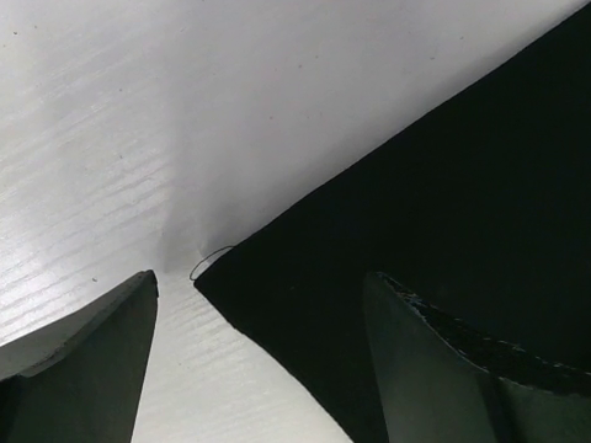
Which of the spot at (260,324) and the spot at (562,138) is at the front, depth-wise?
spot at (562,138)
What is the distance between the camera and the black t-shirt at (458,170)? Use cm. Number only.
14.0
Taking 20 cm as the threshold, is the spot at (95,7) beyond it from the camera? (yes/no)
No.
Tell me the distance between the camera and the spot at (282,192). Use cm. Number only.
14.5
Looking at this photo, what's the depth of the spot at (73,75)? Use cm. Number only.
13.3
